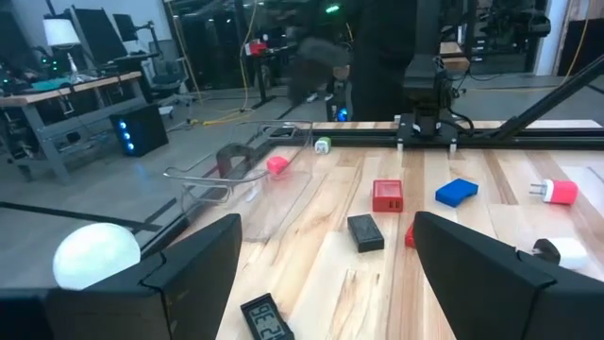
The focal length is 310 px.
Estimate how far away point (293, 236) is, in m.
0.45
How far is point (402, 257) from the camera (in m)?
0.39
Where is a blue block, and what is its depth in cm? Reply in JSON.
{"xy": [460, 189], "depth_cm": 48.1}
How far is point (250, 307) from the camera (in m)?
0.33
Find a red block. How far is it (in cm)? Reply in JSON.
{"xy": [387, 187], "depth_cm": 49.2}
